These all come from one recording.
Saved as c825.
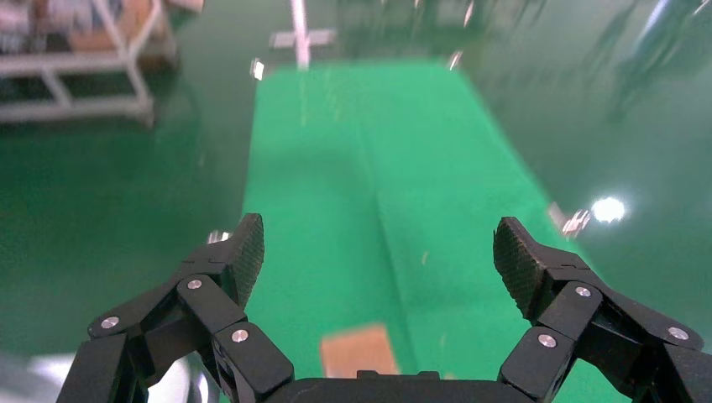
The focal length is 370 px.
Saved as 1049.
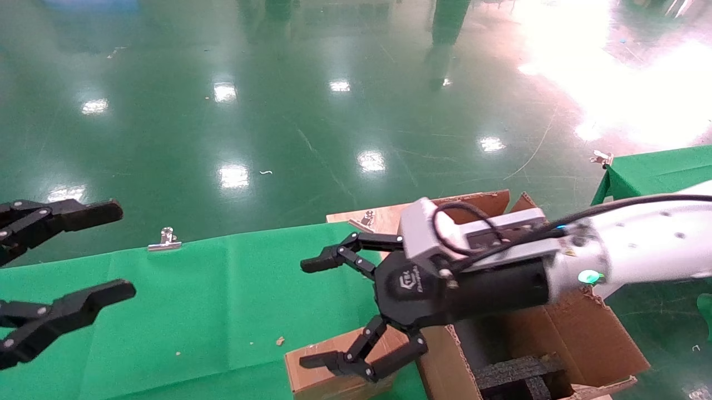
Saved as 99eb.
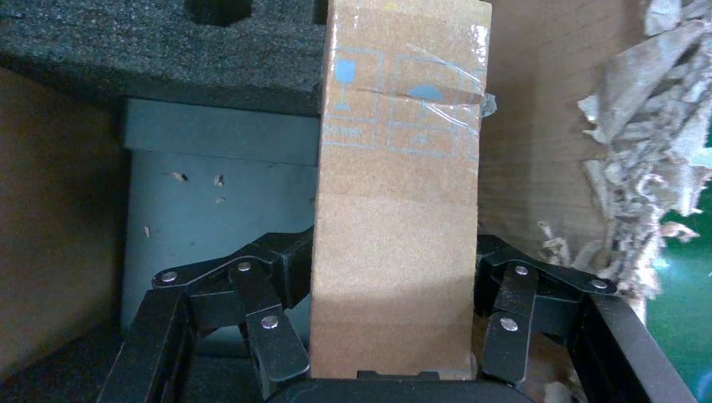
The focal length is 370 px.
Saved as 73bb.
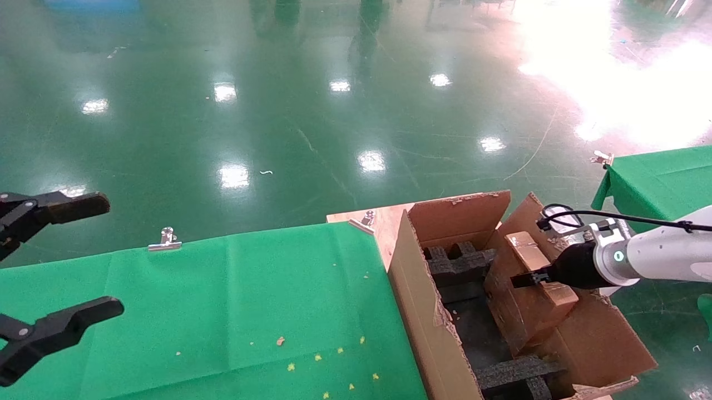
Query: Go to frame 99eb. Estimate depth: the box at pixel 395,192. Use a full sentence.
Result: The z-distance from the camera to the box at pixel 395,192 is 115 mm.
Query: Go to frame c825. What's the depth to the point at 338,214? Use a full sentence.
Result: The picture puts the point at 338,214 at a depth of 777 mm.
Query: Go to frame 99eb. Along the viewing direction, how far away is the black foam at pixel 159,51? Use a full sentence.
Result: The picture puts the black foam at pixel 159,51 at a depth of 228 mm.
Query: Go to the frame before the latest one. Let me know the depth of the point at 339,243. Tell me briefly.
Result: The point at 339,243 sits 113 mm from the camera.
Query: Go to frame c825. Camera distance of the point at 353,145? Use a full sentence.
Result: The picture puts the point at 353,145 at a depth of 925 mm.
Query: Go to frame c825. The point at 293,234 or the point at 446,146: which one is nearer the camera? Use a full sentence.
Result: Comparing how far the point at 293,234 and the point at 446,146 are from the camera, the nearer is the point at 293,234.
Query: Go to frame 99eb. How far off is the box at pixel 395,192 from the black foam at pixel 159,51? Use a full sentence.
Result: As the crow flies, the black foam at pixel 159,51 to the box at pixel 395,192 is 201 mm.
